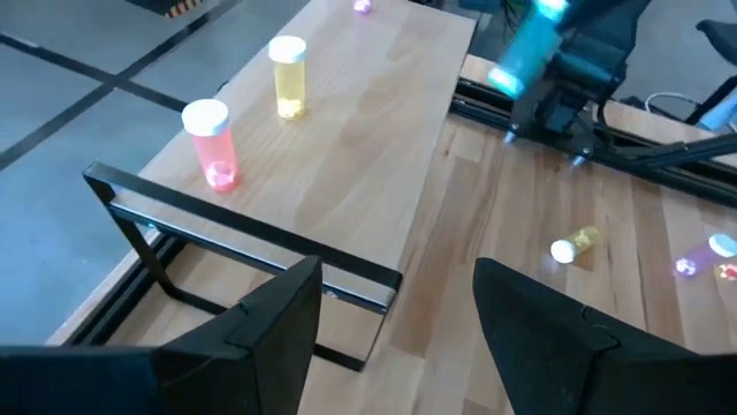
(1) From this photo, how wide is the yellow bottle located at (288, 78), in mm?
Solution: Approximately 24 mm.
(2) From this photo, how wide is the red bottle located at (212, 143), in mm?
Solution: Approximately 23 mm.
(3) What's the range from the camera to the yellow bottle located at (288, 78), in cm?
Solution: Approximately 29.3 cm.
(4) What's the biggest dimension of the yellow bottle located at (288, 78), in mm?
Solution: Approximately 67 mm.
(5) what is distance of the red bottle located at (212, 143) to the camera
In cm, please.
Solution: Approximately 23.2 cm.
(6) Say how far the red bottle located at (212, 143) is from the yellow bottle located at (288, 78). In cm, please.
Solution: Approximately 9.3 cm.
